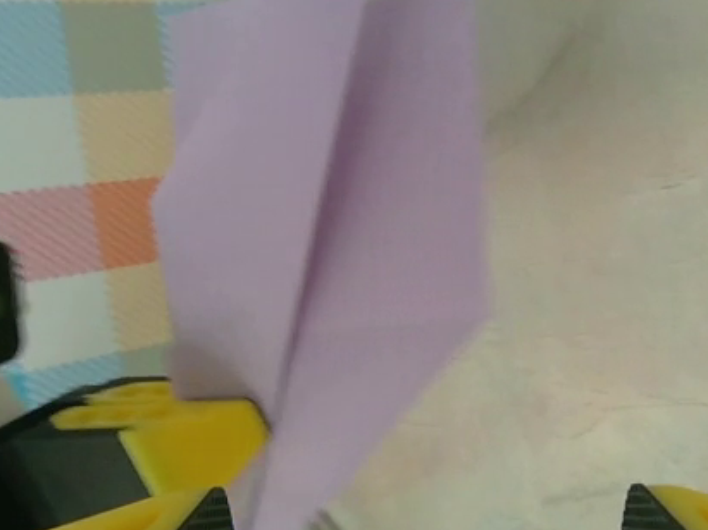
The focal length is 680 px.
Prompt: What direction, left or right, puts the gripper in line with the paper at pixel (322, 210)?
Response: Going by the photo, left.

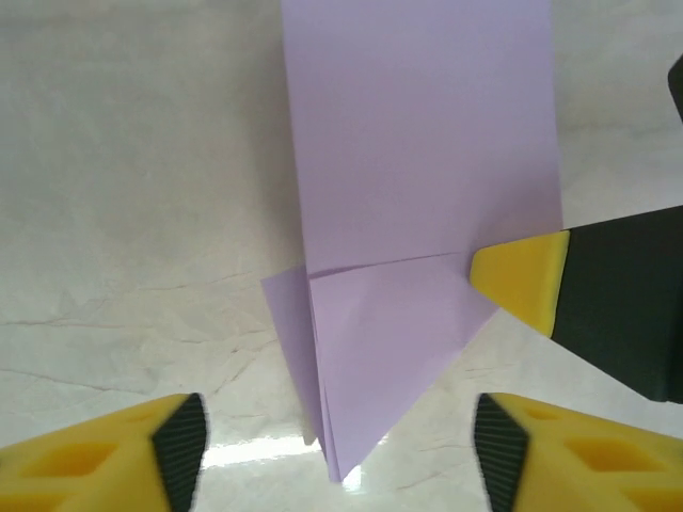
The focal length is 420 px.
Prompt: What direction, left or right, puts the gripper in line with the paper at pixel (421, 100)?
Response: Going by the photo, right.

